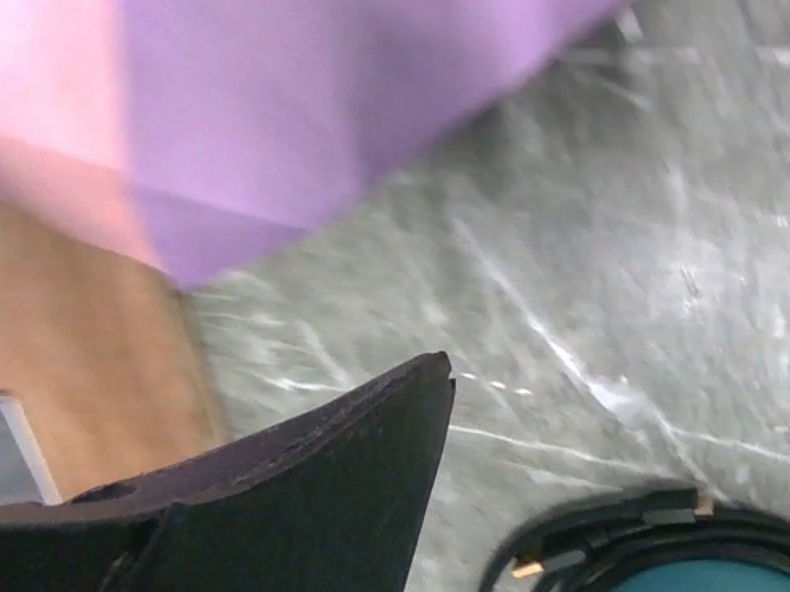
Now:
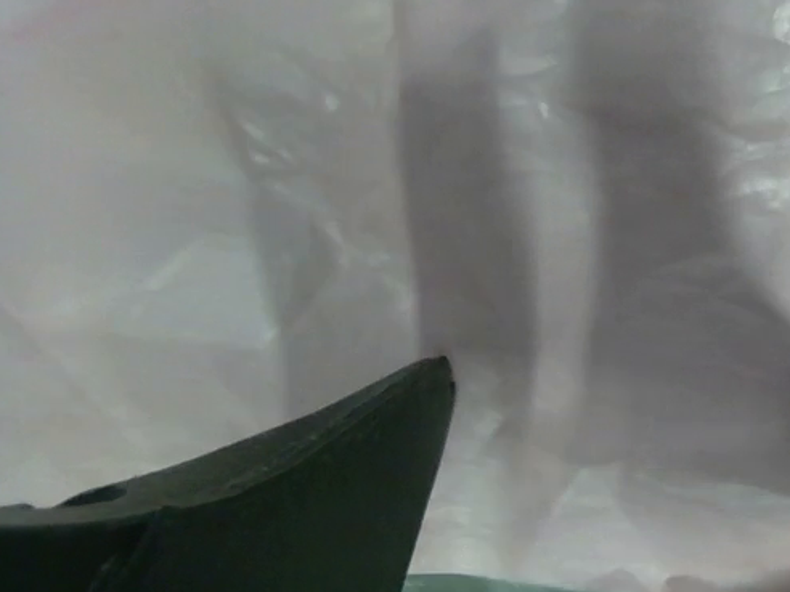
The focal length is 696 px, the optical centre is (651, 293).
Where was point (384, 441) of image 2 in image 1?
on the gripper
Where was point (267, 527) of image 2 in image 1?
on the gripper
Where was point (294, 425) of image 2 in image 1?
on the gripper
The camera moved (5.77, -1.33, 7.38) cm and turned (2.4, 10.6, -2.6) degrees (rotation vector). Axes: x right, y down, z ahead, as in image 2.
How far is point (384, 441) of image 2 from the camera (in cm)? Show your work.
In image 1: it moves with the camera, so can't triangulate
Depth by eye ≈ 11.7 cm
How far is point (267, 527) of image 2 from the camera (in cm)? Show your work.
In image 1: it moves with the camera, so can't triangulate
Depth by eye ≈ 8.1 cm
